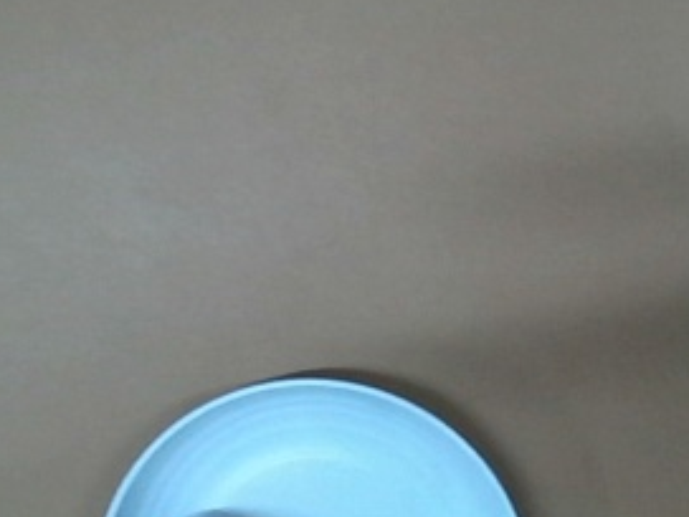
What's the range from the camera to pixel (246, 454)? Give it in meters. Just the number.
0.463
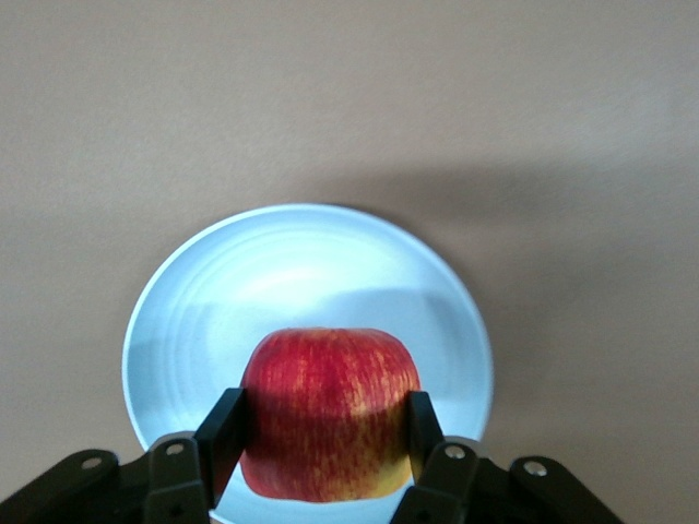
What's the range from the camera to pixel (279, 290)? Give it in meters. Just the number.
0.240
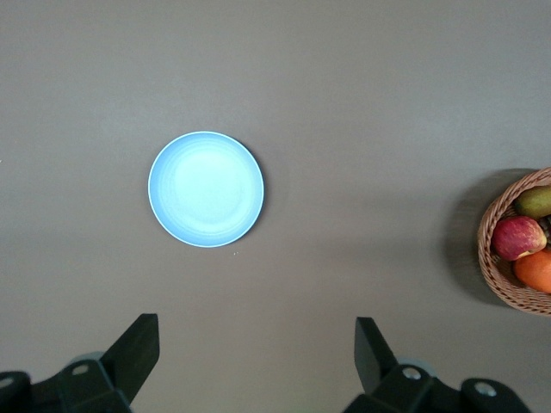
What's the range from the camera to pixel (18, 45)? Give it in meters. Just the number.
0.569
